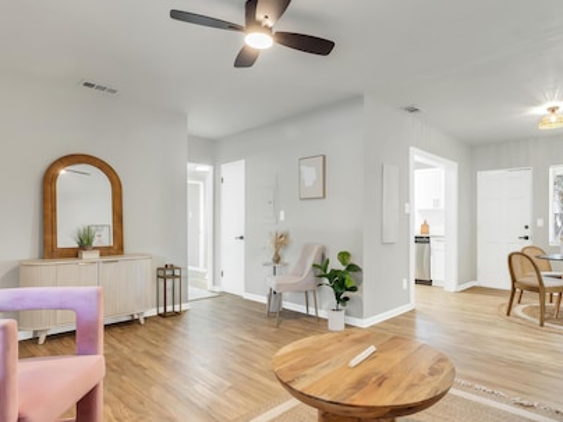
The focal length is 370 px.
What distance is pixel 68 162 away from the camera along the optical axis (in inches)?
162

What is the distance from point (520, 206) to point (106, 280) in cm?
612

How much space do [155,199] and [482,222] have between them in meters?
5.37

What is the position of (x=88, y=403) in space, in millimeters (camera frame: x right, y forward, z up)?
(-974, 1939, -990)

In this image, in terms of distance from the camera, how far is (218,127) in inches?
217

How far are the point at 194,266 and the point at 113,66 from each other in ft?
19.6

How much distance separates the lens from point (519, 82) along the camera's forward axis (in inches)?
139

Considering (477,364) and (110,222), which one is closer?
(477,364)

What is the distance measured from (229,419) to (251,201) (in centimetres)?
364

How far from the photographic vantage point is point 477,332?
352 cm

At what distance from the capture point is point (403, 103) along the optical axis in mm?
4296

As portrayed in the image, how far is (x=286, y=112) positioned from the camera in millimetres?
4711

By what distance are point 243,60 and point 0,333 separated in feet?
7.04

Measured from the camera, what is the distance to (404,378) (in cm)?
142

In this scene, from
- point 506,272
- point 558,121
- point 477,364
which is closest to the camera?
point 477,364

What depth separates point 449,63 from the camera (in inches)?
127

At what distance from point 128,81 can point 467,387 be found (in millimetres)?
4058

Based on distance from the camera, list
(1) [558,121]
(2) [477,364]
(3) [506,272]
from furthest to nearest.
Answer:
(3) [506,272] → (1) [558,121] → (2) [477,364]

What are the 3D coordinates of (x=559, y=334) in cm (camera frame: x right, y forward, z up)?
(278, 333, -124)

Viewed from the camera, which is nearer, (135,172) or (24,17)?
(24,17)

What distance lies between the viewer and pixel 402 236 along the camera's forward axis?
176 inches

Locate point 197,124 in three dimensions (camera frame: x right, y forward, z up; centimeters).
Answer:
(-115, 541, 120)

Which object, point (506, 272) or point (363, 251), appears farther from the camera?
point (506, 272)
